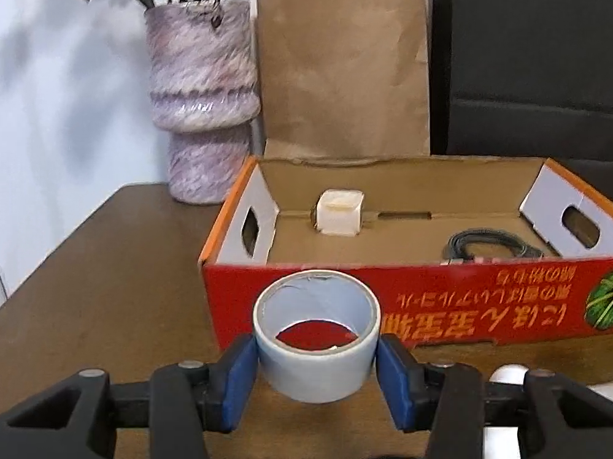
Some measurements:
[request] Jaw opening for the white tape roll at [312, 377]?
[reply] 3.8 cm.
